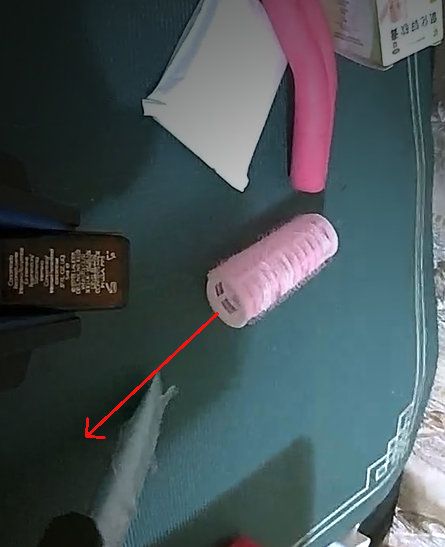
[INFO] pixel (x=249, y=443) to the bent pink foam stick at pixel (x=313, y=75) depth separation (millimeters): 65
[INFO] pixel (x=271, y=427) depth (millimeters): 274
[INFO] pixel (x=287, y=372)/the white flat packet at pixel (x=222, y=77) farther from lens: pixel (x=287, y=372)
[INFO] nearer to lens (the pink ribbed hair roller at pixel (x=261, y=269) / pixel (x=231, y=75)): pixel (x=231, y=75)
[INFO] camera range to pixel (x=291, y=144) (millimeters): 232
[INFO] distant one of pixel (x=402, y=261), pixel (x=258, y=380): pixel (x=402, y=261)
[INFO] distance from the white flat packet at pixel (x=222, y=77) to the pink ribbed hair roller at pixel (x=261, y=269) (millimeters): 82
